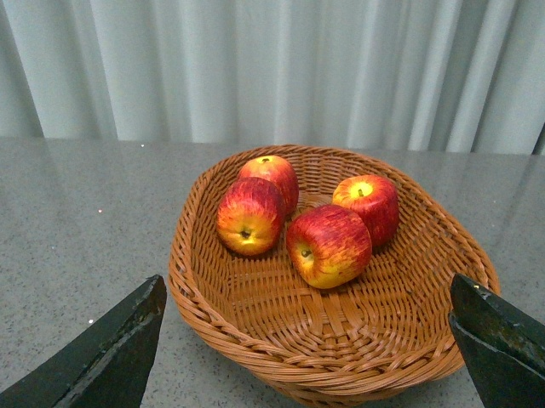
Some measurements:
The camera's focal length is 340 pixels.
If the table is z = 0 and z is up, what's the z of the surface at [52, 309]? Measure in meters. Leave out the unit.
0.000

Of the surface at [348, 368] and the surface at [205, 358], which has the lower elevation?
surface at [205, 358]

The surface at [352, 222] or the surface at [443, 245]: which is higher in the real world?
surface at [352, 222]

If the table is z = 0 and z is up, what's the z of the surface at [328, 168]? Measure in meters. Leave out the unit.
0.047

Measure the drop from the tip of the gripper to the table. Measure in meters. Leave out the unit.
0.148

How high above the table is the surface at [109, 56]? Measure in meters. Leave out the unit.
0.155

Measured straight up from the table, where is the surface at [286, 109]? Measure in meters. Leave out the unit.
0.070

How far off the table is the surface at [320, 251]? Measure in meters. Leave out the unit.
0.059

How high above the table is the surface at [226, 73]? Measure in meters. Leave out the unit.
0.128

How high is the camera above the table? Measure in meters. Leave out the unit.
0.217

